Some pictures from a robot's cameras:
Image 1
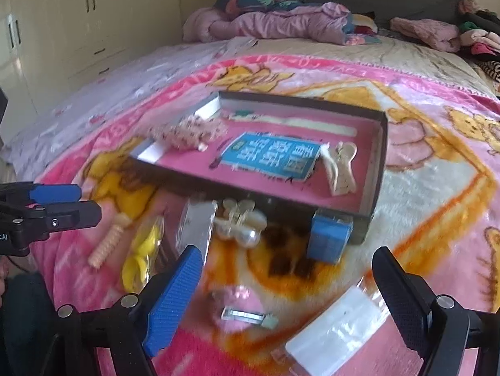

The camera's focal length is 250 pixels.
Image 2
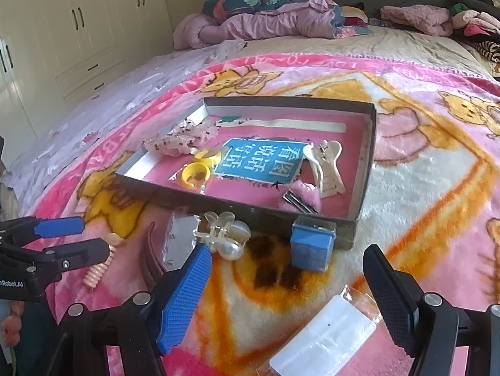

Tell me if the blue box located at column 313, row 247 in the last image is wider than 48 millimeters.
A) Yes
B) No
B) No
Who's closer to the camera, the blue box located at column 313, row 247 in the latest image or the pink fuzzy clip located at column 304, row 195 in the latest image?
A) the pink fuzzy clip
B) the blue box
B) the blue box
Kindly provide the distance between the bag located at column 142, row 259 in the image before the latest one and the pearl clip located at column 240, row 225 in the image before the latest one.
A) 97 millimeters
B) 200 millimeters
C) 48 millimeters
A) 97 millimeters
